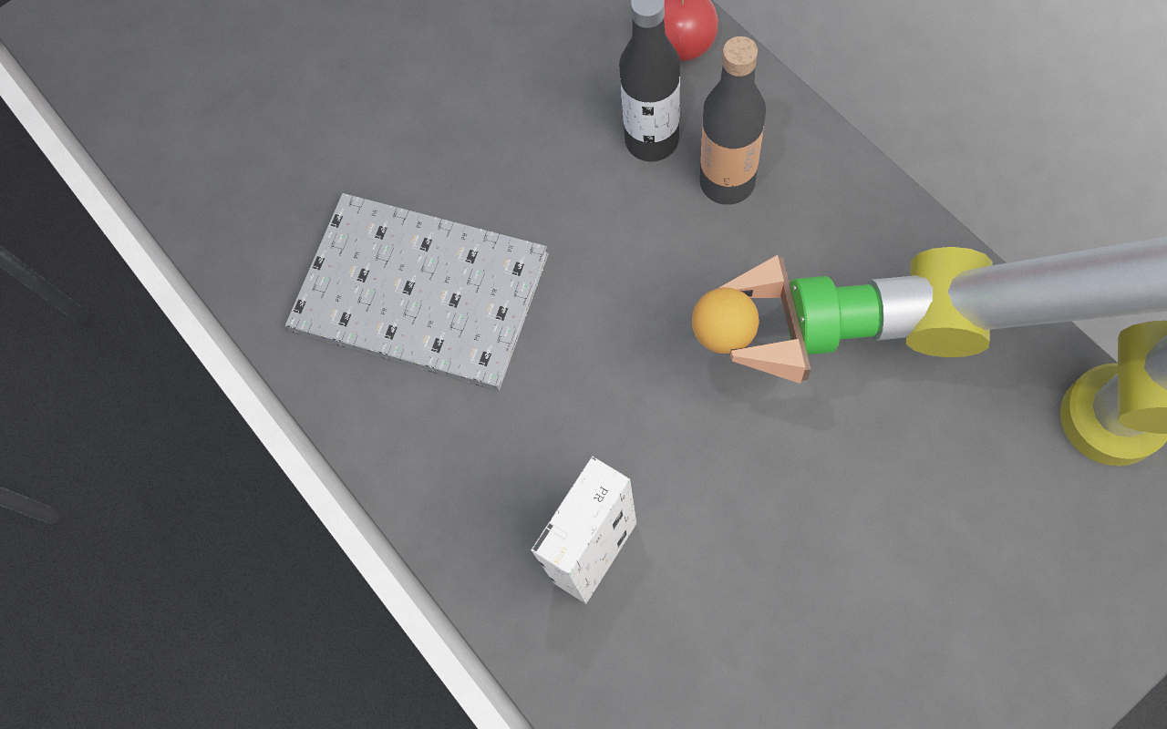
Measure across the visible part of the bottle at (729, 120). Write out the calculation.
Physical size ≈ 5.7 cm
Edges: (703, 119), (763, 122)
Apparent size = √((763 - 703)² + (122 - 119)²) = 60 px
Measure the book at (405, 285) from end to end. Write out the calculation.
Physical size ≈ 24.0 cm
Edges: (313, 259), (525, 319)
Apparent size = √((525 - 313)² + (319 - 259)²) = 220 px
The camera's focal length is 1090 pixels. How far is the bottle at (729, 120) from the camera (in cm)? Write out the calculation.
Depth = focal length × physical size / apparent size = 1090 × 5.7 / 60 = 103.5 cm
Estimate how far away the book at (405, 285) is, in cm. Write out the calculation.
Depth = focal length × physical size / apparent size = 1090 × 24.0 / 220 = 118.9 cm
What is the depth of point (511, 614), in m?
1.036
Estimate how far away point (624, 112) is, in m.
1.133
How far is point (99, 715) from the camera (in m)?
1.796
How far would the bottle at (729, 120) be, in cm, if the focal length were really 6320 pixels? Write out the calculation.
Depth = focal length × physical size / apparent size = 6320 × 5.7 / 60 = 600.4 cm
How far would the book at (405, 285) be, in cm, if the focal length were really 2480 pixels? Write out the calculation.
Depth = focal length × physical size / apparent size = 2480 × 24.0 / 220 = 270.5 cm
